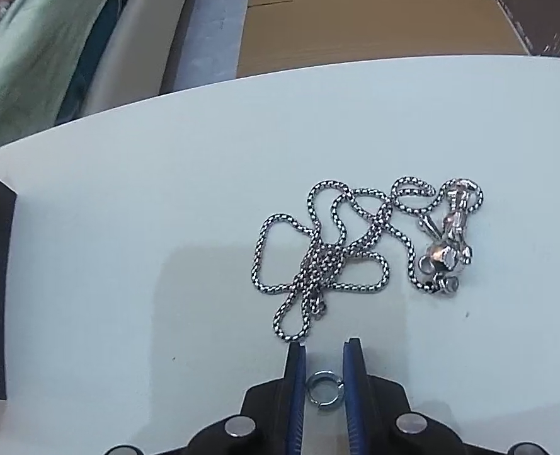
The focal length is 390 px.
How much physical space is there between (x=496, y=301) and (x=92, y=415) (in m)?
0.165

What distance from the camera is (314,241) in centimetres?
14.4

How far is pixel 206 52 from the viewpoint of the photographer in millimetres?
877

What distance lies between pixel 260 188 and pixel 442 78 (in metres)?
0.101

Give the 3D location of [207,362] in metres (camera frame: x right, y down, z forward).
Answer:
(-0.027, 0.049, 0.135)

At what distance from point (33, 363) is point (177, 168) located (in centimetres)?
11.5

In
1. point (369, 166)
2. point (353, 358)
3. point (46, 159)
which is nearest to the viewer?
point (353, 358)

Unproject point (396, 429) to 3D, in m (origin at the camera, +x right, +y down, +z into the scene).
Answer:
(0.024, 0.042, 0.071)

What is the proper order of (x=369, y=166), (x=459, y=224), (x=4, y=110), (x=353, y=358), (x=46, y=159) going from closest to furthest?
(x=353, y=358) < (x=459, y=224) < (x=369, y=166) < (x=46, y=159) < (x=4, y=110)

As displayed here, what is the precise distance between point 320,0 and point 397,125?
3.018ft

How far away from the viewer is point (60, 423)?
0.439ft

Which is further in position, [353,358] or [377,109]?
[377,109]

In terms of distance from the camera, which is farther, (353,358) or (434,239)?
(434,239)

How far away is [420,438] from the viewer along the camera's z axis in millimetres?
67

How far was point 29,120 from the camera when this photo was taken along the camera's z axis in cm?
34.3

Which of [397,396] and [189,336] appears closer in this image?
[397,396]

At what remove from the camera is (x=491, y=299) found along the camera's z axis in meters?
0.122

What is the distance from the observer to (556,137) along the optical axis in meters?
0.140

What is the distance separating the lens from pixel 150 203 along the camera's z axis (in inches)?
6.57

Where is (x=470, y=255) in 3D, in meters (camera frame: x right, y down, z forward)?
(0.066, 0.009, 0.123)

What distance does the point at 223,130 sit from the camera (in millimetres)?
175

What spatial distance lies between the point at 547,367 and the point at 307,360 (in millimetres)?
87

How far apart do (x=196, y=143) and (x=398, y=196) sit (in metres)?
0.093
